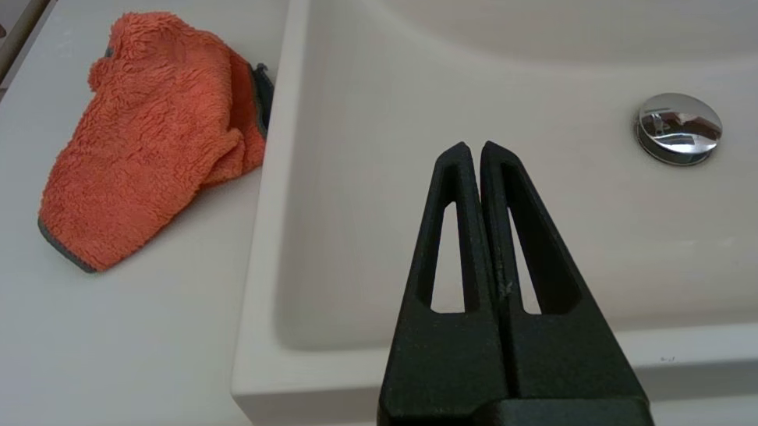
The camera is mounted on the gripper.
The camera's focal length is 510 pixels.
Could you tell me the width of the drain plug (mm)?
66
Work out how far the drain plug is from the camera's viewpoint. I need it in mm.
419
